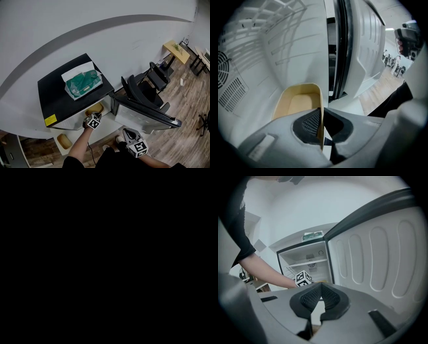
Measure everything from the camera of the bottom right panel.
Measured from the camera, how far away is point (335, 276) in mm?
216

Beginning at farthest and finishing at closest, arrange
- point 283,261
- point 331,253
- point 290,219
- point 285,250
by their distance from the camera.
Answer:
point 290,219
point 283,261
point 285,250
point 331,253

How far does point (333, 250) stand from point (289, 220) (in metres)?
0.764

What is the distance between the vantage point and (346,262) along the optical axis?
16.2cm

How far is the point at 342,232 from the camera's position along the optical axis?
0.462 ft

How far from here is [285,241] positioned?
679mm

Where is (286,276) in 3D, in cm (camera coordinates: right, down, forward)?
(-30.5, 14.6, 35.2)

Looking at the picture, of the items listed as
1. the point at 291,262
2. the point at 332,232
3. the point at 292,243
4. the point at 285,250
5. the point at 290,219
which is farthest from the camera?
the point at 292,243

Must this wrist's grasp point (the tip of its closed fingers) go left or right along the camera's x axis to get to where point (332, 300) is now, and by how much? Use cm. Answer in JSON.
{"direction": "right", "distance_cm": 2.2}

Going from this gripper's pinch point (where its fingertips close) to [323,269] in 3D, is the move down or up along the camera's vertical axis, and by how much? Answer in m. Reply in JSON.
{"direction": "down", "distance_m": 0.061}

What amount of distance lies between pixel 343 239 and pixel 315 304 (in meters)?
0.183

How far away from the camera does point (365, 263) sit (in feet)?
0.323

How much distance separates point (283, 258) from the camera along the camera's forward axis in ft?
1.132

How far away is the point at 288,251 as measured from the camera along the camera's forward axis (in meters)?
0.312

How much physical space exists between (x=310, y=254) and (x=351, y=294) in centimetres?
49.3

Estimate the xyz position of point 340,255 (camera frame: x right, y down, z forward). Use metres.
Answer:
(0.066, -0.014, 0.179)

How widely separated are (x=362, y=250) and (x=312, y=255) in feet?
1.472

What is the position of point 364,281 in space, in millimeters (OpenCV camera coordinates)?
(115, 64, 107)

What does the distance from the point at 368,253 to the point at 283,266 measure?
49.6 cm

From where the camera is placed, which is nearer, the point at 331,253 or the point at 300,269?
the point at 331,253

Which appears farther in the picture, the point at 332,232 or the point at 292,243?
the point at 292,243

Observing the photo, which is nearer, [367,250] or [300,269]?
[367,250]

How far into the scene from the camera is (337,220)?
484mm

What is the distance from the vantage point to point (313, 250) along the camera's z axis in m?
0.494

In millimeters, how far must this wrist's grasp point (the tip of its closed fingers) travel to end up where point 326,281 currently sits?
465

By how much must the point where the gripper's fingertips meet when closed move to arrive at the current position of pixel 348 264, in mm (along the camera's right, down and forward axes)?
(92, -35, 48)

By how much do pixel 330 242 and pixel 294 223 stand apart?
65.1 centimetres
